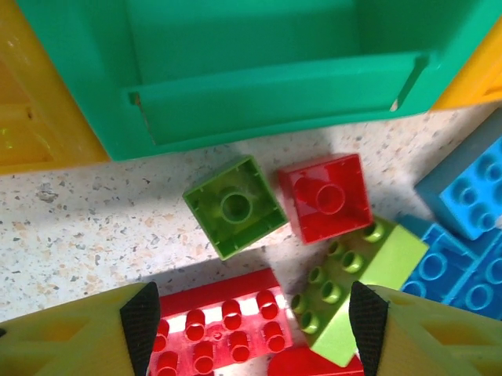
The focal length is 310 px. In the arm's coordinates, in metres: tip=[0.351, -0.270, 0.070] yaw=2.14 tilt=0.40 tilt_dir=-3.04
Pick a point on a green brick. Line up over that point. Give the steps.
Green brick: pixel (380, 254)
Going straight down, the gripper lands at: (234, 245)
Offset right in the picture ≈ 0.057 m
Offset up in the picture ≈ 0.003 m
Picture right, in the arm's axes = (cos(yaw), sin(yaw)) = (cos(2.14), sin(2.14)) = (-0.539, 0.842)
Picture up, in the arm's axes = (-sin(yaw), cos(yaw)) = (-0.842, -0.539)
Move = offset right · picture right + offset up · picture up = 0.057 · (-0.539, 0.842) + 0.003 · (-0.842, -0.539) = (-0.033, 0.046) m
New position = tip + move = (0.351, -0.270) + (-0.033, 0.046) = (0.318, -0.224) m
Distance to move = √((-0.033)² + 0.046²) = 0.057 m
Lined up before moving (within 0.02 m)? 0.057 ≥ 0.02, so no
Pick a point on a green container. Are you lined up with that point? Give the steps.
Green container: pixel (260, 56)
Going straight down, the gripper lands at: (234, 245)
Offset right in the picture ≈ 0.011 m
Offset up in the picture ≈ 0.086 m
Picture right, in the arm's axes = (cos(yaw), sin(yaw)) = (cos(2.14), sin(2.14)) = (-0.539, 0.842)
Picture up, in the arm's axes = (-sin(yaw), cos(yaw)) = (-0.842, -0.539)
Move = offset right · picture right + offset up · picture up = 0.011 · (-0.539, 0.842) + 0.086 · (-0.842, -0.539) = (-0.078, -0.037) m
New position = tip + move = (0.351, -0.270) + (-0.078, -0.037) = (0.273, -0.307) m
Distance to move = √((-0.078)² + (-0.037)²) = 0.086 m
Lined up (within 0.02 m)? 0.086 ≥ 0.02, so no
